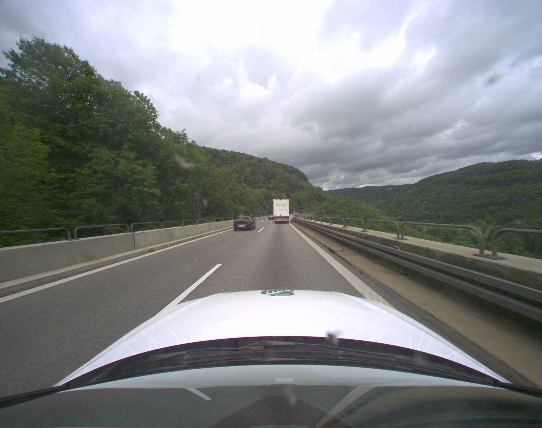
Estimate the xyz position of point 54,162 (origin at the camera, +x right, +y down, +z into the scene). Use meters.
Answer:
(-22.80, -5.19, 20.98)

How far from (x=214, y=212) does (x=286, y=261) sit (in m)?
39.3

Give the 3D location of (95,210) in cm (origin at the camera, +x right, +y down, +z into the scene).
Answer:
(-1516, -22, 1717)

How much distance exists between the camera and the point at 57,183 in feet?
62.7

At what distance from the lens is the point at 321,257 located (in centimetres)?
684

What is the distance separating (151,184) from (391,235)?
22348mm

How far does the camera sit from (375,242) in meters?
5.21

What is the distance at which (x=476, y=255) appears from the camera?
9.18 feet

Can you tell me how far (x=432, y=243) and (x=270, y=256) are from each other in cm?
467

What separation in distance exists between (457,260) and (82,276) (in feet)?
26.4

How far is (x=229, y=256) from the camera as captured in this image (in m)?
7.29

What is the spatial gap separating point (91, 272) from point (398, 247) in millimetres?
7939

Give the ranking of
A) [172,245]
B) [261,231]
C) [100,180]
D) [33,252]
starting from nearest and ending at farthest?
[33,252]
[172,245]
[261,231]
[100,180]

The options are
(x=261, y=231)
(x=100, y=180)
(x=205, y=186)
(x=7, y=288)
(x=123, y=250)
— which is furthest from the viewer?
(x=205, y=186)

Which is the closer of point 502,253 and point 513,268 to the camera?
point 513,268

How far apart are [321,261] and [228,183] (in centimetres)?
4797

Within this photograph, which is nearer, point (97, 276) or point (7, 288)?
point (7, 288)

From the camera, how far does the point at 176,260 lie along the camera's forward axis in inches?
273

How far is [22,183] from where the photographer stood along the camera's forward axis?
11.2 metres

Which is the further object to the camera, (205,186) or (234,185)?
(234,185)

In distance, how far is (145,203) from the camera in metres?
19.0

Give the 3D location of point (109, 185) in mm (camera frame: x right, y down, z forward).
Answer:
(-16699, -2749, 20537)

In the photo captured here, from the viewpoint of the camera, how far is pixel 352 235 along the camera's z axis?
729 centimetres
